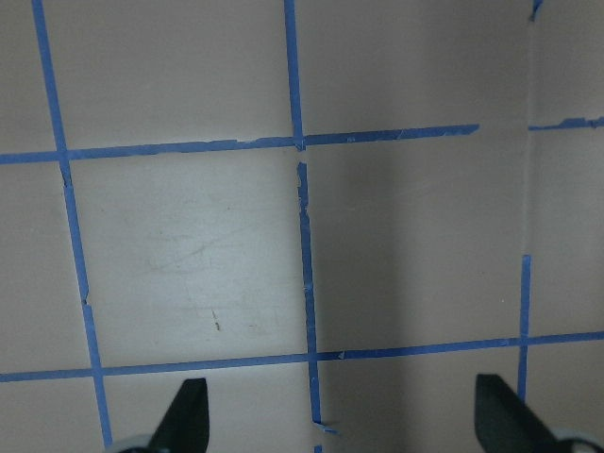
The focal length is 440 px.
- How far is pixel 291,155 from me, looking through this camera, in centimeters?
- About 44.9 centimeters.
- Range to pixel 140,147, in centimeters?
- About 44.3 centimeters.
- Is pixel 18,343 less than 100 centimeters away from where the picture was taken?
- Yep.
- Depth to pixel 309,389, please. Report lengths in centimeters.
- About 50.1 centimeters.
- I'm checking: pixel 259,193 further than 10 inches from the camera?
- Yep.
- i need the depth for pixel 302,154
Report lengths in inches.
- About 17.7 inches.
